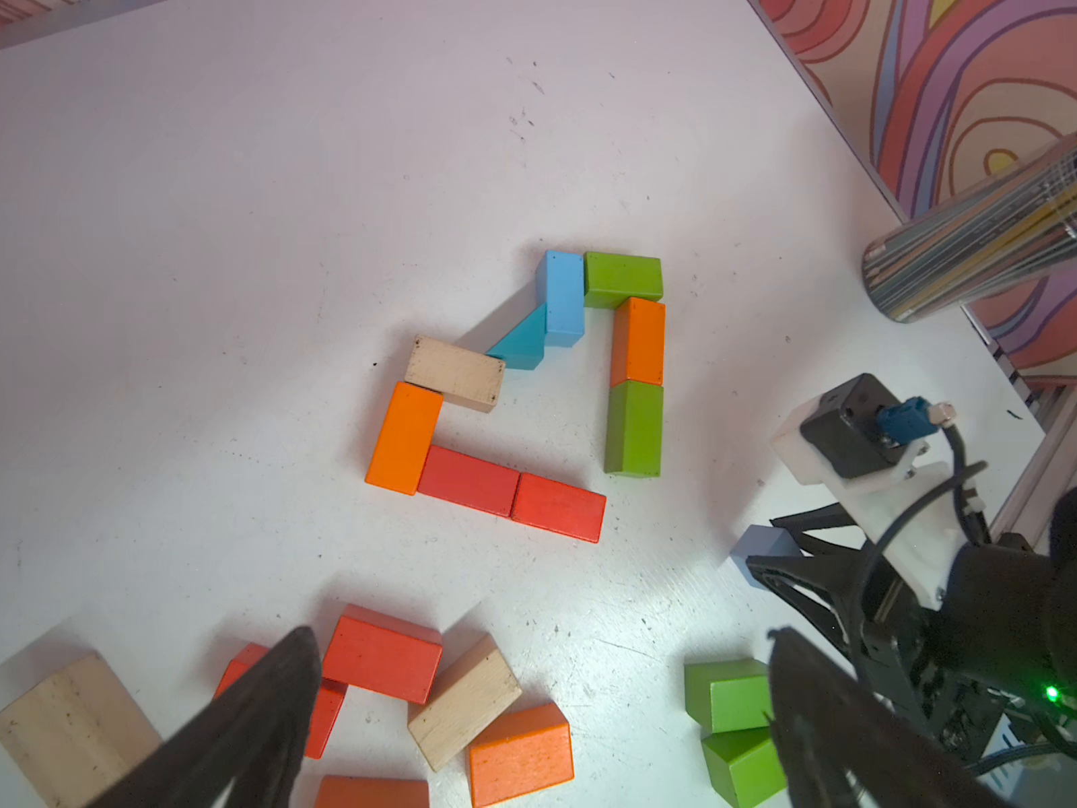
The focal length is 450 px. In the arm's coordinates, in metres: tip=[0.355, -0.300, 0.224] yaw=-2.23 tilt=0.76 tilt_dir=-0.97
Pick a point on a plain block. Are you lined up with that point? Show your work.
Plain block: pixel (455, 372)
Where the gripper would land if lowered vertically: (446, 562)
Error right in the image ≈ -0.003 m
Error up in the image ≈ 0.109 m
Image right, in the arm's axes = (cos(yaw), sin(yaw)) = (cos(-2.23), sin(-2.23)) = (-0.612, -0.790)
Image up, in the arm's axes = (-sin(yaw), cos(yaw)) = (0.790, -0.612)
Move = error right × image right + error up × image up = -0.003 × (-0.612, -0.790) + 0.109 × (0.790, -0.612) = (0.088, -0.064) m
Goal = tip + move = (0.355, -0.300) + (0.088, -0.064) = (0.443, -0.364) m
Distance to move = √(0.088² + (-0.064)²) = 0.109 m
Lined up (within 0.02 m)? 0.109 ≥ 0.02, so no
